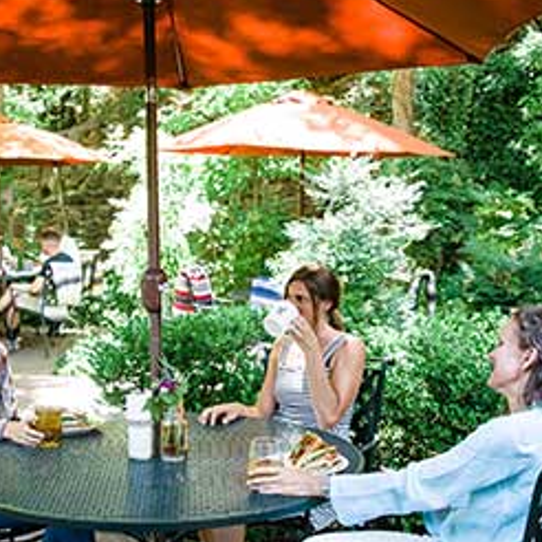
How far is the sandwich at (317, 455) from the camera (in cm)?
295.6
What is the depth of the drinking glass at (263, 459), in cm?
286.7
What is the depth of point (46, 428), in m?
3.334
